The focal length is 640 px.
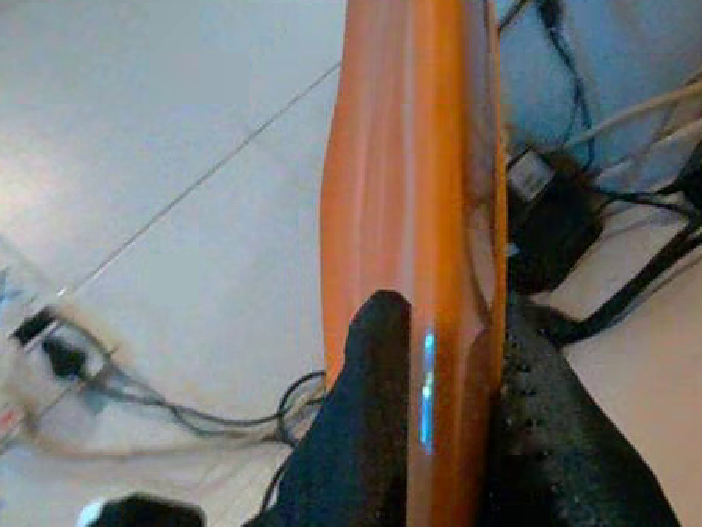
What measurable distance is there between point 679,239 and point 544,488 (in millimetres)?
381

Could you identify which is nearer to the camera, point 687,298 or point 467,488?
point 467,488

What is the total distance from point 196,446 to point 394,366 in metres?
0.732

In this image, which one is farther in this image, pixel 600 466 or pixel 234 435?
pixel 234 435

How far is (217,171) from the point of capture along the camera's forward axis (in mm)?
914

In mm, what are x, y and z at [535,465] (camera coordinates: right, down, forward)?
(19, 20, 61)

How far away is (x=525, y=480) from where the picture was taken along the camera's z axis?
0.062 metres

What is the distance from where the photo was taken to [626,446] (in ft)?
0.208

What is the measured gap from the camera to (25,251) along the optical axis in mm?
859

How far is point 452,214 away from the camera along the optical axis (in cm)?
7.6

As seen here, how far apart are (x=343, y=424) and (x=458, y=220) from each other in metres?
0.028

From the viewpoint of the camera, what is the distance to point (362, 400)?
0.227 ft

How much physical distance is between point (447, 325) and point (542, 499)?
0.071ft

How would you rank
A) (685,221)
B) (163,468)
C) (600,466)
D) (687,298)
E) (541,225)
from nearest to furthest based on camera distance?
(600,466), (687,298), (685,221), (541,225), (163,468)

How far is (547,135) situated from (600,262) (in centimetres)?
15.1

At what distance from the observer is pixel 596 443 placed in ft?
0.204

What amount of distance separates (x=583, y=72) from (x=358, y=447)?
50.0 centimetres

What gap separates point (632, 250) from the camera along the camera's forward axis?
1.498ft

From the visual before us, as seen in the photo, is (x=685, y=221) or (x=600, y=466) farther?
(x=685, y=221)

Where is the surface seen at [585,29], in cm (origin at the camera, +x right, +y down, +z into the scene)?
(17.9, -17.9, 46.3)

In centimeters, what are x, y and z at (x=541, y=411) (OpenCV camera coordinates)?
(2.1, 1.6, 6.6)

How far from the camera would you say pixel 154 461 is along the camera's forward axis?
0.743 metres

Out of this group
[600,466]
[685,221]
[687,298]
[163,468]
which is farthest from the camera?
[163,468]
